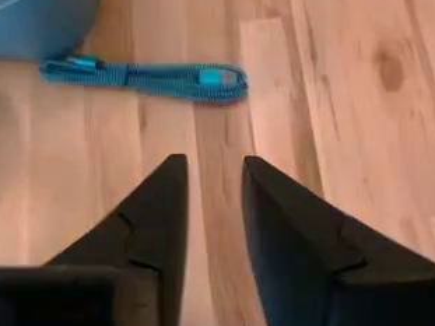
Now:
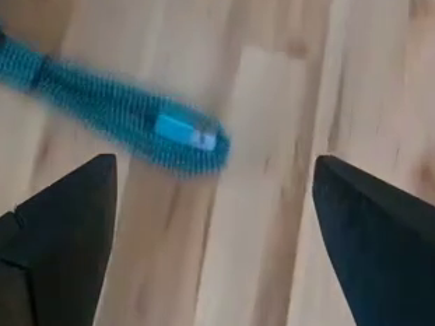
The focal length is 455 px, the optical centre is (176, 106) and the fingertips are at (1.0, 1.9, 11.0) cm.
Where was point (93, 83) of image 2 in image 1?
[158, 69]
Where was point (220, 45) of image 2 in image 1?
[224, 27]
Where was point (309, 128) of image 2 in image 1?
[296, 53]
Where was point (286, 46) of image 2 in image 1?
[265, 13]
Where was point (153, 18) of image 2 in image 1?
[180, 25]
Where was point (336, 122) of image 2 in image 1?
[312, 44]
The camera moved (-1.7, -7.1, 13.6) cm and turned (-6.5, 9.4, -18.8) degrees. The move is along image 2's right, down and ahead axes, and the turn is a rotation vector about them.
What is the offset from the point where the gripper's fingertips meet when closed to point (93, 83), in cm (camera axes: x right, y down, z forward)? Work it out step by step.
Same point in image 1: (158, 69)
Lens distortion: small
Corrected for the turn = (158, 69) rotated by (6.5, -9.4, 18.8) degrees = (105, 0)
Disparity in y = 0 - 83 = -83 px
Pixels from centre = 0 - 106 = -106 px
Depth = (focal length * move down - pixels from centre * move ahead) / disparity = (455 * (-7.1) - (-106) * 13.6) / (-83) = (-3230.5 - (-1441.6)) / (-83) = -1788.9 / (-83) = 21.6 cm
Right of the camera = (x - centre x) * depth / focal length = (93 - 176) * 21.6 / 455 = -3.9 cm
Down from the camera = (y - centre y) * depth / focal length = (83 - 106) * 21.6 / 455 = -1.1 cm
From the fingertips = (right, down, depth) - fingertips = (-3.9, -1.1, 21.6) - (1.0, 1.9, 11.0) = (-4.9, -3.0, 10.6) cm
Between the fingers? no
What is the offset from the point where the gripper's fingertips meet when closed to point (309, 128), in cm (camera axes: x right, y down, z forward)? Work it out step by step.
Same point in image 1: (296, 53)
Lens distortion: small
Corrected for the turn = (296, 53) rotated by (6.5, -9.4, 18.8) degrees = (240, 32)
Disparity in y = 32 - 128 = -96 px
Pixels from centre = 32 - 106 = -74 px
Depth = (focal length * move down - pixels from centre * move ahead) / disparity = (455 * (-7.1) - (-74) * 13.6) / (-96) = (-3230.5 - (-1006.4)) / (-96) = -2224.1 / (-96) = 23.2 cm
Right of the camera = (x - centre x) * depth / focal length = (309 - 176) * 23.2 / 455 = 6.8 cm
Down from the camera = (y - centre y) * depth / focal length = (128 - 106) * 23.2 / 455 = 1.1 cm
From the fingertips = (right, down, depth) - fingertips = (6.8, 1.1, 23.2) - (1.0, 1.9, 11.0) = (5.8, -0.8, 12.2) cm
Between the fingers? no
